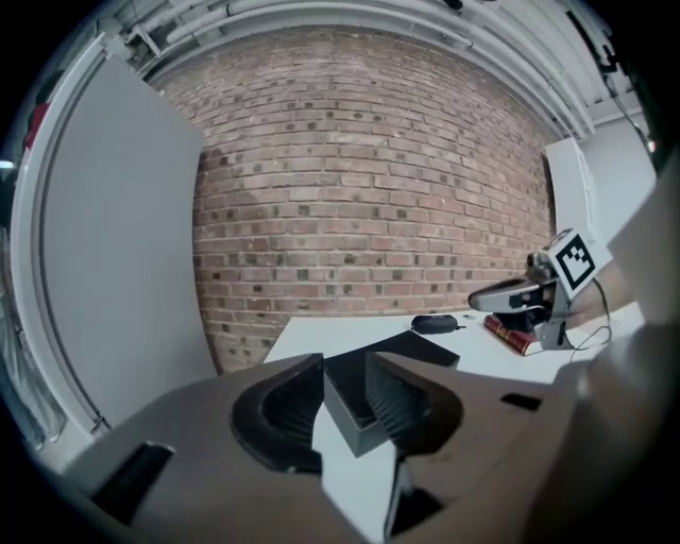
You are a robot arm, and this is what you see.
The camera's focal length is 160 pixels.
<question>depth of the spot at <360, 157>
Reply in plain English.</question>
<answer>The spot at <360, 157> is at a depth of 52.7 cm.</answer>
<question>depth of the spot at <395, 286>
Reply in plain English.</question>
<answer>The spot at <395, 286> is at a depth of 61.4 cm.</answer>
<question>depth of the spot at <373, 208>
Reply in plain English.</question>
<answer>The spot at <373, 208> is at a depth of 56.1 cm.</answer>
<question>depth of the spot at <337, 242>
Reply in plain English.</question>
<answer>The spot at <337, 242> is at a depth of 57.3 cm.</answer>
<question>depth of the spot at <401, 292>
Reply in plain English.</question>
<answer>The spot at <401, 292> is at a depth of 62.0 cm.</answer>
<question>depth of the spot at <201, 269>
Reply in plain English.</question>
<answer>The spot at <201, 269> is at a depth of 54.7 cm.</answer>
